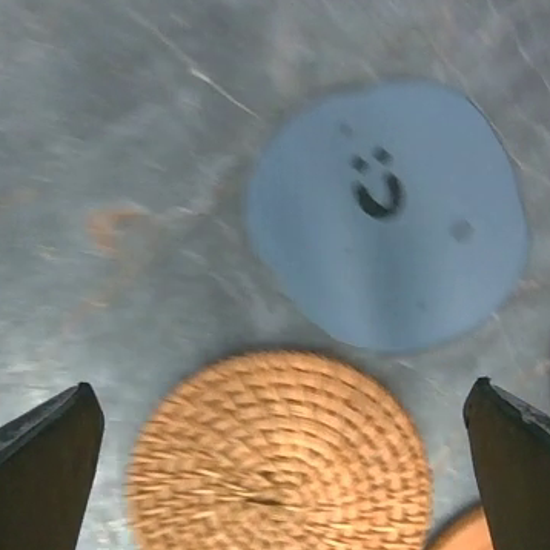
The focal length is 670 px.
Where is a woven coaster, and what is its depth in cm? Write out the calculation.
Location: (277, 480)
Edges: (128, 493), (429, 493)
Span in the image = 429 − 128 = 301 px
Physical span ≈ 9.9 cm
Distance = focal length × physical span ÷ span in the image = 670 × 9.9 ÷ 301 = 22.0 cm
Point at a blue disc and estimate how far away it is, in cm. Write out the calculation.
Location: (386, 211)
Edges: (257, 251), (515, 187)
Span in the image = √((515 − 257)² + (251 − 187)²) = 266 px
Physical span ≈ 8.4 cm
Distance = focal length × physical span ÷ span in the image = 670 × 8.4 ÷ 266 = 21.2 cm
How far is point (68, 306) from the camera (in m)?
0.212
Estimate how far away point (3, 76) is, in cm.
20.2
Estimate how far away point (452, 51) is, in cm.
20.4
